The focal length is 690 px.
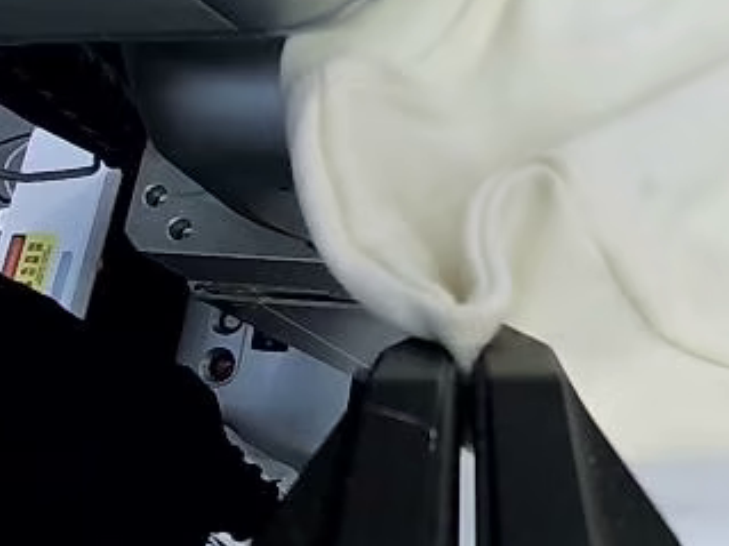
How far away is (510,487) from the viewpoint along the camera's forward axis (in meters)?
0.063

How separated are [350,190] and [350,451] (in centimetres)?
4.9

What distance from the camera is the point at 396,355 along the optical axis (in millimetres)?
79

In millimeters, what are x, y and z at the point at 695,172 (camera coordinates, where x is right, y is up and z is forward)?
(59, 18, 118)

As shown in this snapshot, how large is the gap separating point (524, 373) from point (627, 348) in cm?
5.1

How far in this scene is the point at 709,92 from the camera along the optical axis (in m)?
0.122

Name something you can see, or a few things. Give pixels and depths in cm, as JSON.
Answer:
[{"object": "cloth", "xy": [471, 323], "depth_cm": 8.4}]

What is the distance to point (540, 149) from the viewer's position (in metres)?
0.119

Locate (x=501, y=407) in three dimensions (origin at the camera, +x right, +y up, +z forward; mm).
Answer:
(14, -14, 72)

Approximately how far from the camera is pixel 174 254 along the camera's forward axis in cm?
25.2

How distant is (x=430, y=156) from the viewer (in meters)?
0.118

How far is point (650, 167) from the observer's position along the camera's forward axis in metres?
0.117

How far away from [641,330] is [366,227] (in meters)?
0.054

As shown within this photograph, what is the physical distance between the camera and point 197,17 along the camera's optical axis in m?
0.129

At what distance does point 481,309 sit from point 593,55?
0.067 metres
